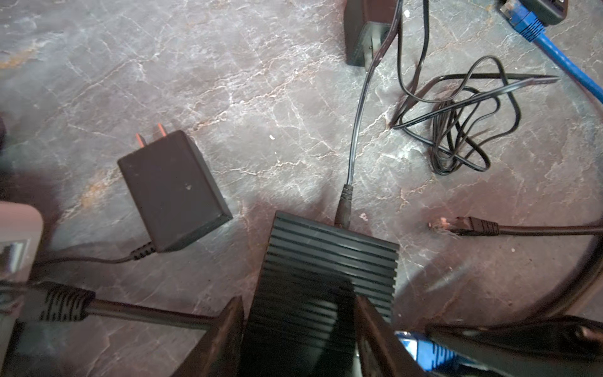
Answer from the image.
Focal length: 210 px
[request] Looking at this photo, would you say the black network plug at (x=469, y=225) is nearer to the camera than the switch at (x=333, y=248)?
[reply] nope
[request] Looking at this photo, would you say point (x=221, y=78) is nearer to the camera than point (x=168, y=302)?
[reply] nope
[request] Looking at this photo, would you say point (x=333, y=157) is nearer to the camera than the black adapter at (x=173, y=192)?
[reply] nope
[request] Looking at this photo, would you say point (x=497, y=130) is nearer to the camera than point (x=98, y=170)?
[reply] nope
